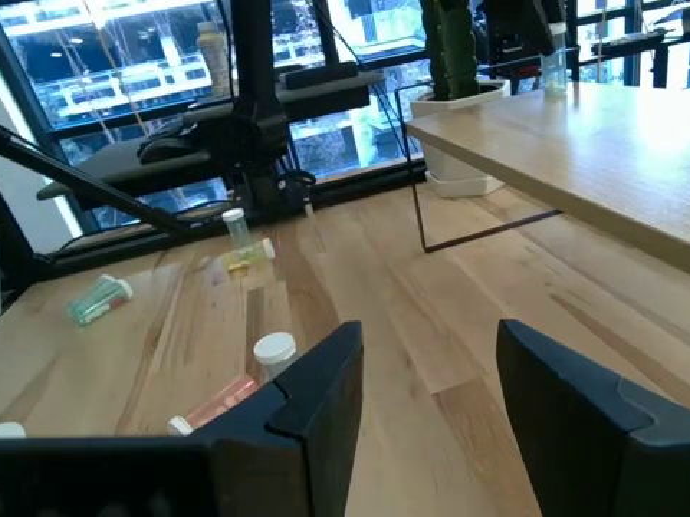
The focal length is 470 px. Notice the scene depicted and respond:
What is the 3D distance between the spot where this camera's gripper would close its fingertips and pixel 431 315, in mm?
308

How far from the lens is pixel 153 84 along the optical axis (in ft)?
10.894

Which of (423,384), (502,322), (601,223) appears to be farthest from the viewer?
(423,384)

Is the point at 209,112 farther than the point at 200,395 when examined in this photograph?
Yes

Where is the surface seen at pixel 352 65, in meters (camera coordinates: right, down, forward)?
(0.022, -0.470, 1.134)

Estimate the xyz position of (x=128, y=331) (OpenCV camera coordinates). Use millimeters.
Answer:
(-227, 77, 517)

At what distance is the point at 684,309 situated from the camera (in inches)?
13.03

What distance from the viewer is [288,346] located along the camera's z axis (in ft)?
1.008

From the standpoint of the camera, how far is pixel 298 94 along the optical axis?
1.079 meters

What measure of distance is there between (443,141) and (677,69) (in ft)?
13.313

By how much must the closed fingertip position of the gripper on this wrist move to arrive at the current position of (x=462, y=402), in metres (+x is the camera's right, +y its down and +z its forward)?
(0.057, 0.079, 0.200)

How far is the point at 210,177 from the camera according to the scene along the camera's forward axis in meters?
1.071

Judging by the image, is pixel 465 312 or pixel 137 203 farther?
pixel 137 203

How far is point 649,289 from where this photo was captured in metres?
0.363

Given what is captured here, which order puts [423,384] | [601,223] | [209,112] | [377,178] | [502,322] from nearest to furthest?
[502,322] < [601,223] < [423,384] < [377,178] < [209,112]

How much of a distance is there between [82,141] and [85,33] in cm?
68.8

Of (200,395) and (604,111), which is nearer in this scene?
(604,111)

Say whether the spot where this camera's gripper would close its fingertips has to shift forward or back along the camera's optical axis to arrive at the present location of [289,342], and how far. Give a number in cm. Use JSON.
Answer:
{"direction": "forward", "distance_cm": 20.3}

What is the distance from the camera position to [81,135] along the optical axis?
3.349 m

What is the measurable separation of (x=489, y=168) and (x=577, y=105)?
14.0 cm

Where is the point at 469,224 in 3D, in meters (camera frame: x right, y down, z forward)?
(0.155, -0.042, 0.568)

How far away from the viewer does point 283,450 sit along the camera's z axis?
0.052 m

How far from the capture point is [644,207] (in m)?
0.179

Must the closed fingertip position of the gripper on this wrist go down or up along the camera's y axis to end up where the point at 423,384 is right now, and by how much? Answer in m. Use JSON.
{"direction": "down", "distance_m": 0.072}

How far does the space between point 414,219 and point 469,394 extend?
1.127 ft

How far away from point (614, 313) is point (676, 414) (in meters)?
0.336

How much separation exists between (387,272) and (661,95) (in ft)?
0.970
